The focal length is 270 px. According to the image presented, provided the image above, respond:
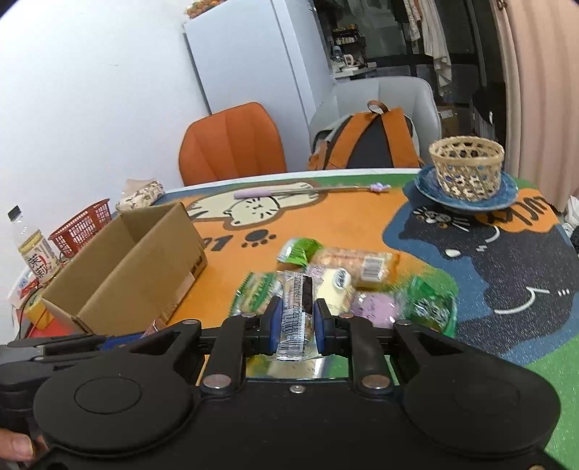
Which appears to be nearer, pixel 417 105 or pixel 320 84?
pixel 417 105

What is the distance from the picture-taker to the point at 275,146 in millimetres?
1071

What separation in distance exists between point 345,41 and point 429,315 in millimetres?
3110

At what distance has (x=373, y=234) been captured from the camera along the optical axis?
1.109 feet

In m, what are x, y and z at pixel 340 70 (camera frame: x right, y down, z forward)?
(0.377, -1.263, 1.770)

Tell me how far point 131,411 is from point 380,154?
75.4 cm

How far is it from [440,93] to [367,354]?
2.927m

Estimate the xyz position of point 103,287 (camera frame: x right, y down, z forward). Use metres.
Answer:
(-0.182, 0.050, 0.216)

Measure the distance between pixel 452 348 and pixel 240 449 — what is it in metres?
0.066

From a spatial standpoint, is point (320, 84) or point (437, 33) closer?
point (320, 84)

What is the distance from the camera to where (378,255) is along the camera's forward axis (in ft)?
0.876

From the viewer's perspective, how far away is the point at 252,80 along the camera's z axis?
3.476ft

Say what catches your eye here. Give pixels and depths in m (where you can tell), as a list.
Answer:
- blue plate [507, 191]: 0.283 m
- drink bottle [34, 249]
- wicker basket [466, 166]: 0.275 m
- red basket [81, 225]: 0.569 m
- box [144, 267]: 0.265 m
- clear-wrapped dark snack bar [296, 310]

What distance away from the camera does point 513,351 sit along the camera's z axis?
15.1 cm

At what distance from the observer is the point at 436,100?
2.310m

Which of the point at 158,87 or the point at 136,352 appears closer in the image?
the point at 136,352

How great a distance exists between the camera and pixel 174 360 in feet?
0.210

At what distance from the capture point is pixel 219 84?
3.663 ft
